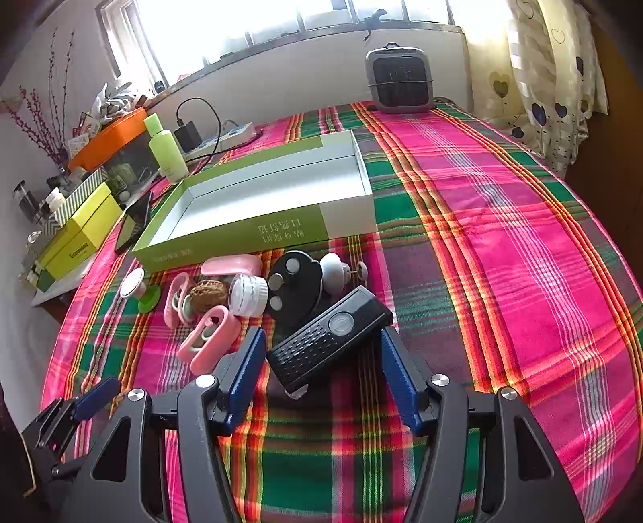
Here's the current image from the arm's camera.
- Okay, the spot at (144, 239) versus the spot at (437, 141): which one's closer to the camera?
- the spot at (144, 239)
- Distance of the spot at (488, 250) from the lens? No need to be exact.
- 6 inches
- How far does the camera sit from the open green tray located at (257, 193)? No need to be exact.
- 11 inches
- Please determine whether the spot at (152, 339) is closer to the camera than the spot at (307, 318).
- no
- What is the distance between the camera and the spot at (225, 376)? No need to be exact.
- 3 inches
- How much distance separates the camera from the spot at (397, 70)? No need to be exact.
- 12 inches
